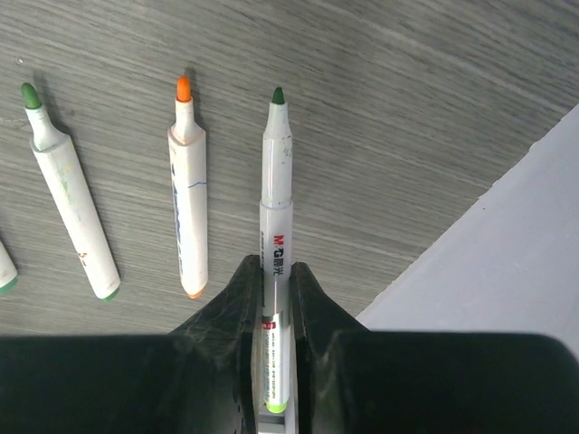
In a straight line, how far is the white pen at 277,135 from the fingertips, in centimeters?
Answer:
6.3
